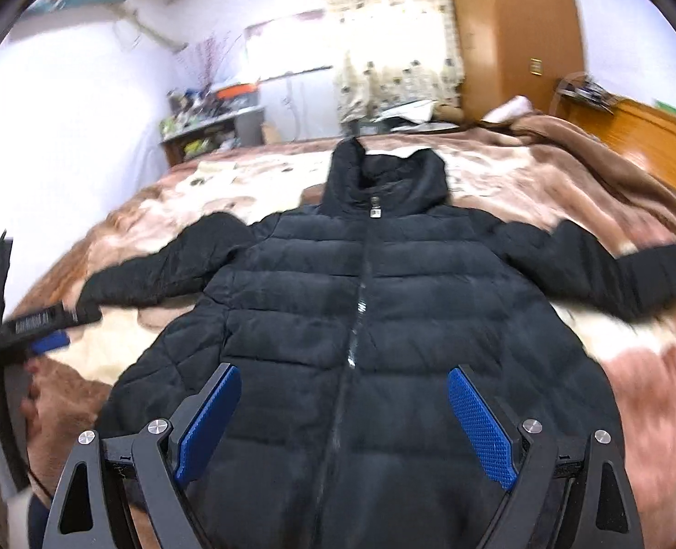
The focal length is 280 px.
the cluttered shelf @ (211, 126) ↔ the patterned curtain @ (390, 75) distance = 1356 millimeters.
closer to camera (the patterned curtain @ (390, 75) vs the black quilted puffer jacket @ (362, 314)) = The black quilted puffer jacket.
camera range to the cluttered shelf @ (211, 126) = 1785 millimeters.
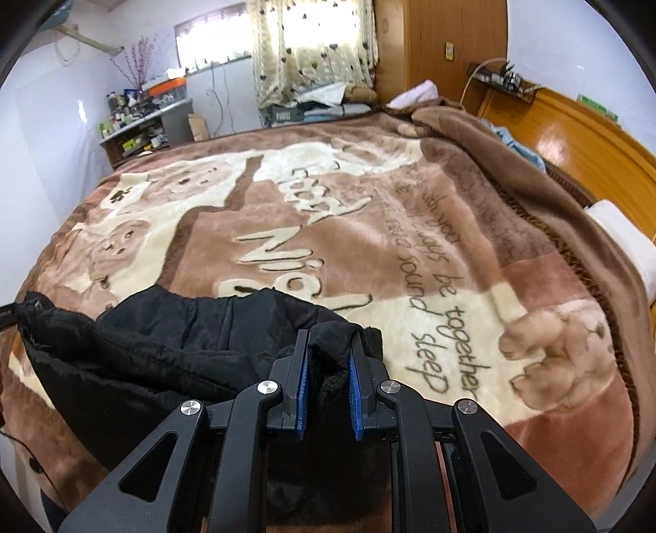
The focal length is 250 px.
the surface at (238, 90) ↔ the surface at (360, 367) distance = 2156 millimeters.
closer to camera (the surface at (527, 373) vs the surface at (514, 216)) = The surface at (527, 373).
camera range to the surface at (202, 315) = 328 millimeters.
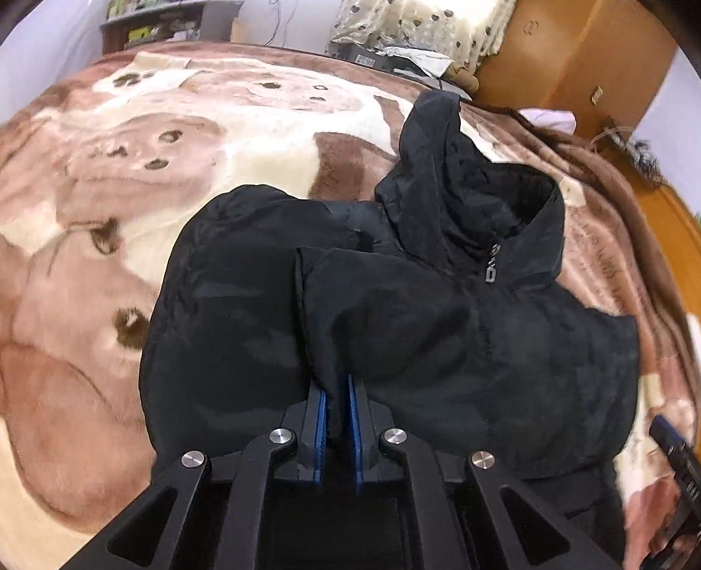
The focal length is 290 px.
the surface at (456, 255) ↔ the black hooded puffer jacket @ (435, 329) distance = 127 millimeters.
closer to camera (the surface at (456, 255) vs the black hooded puffer jacket @ (435, 329)) = The black hooded puffer jacket @ (435, 329).
camera range to the surface at (442, 308) = 154 millimeters.
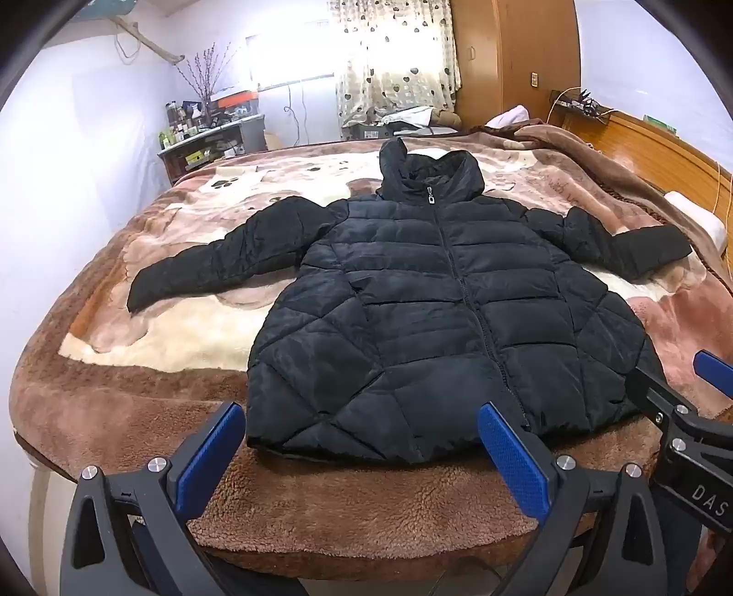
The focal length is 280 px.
the brown-and-cream plush blanket @ (150, 315) ↔ the surface at (555, 141) distance = 1262 millimeters.
closer to camera (the brown-and-cream plush blanket @ (150, 315) vs the surface at (225, 105)) = The brown-and-cream plush blanket @ (150, 315).
camera range to the surface at (555, 141) = 671 millimeters.
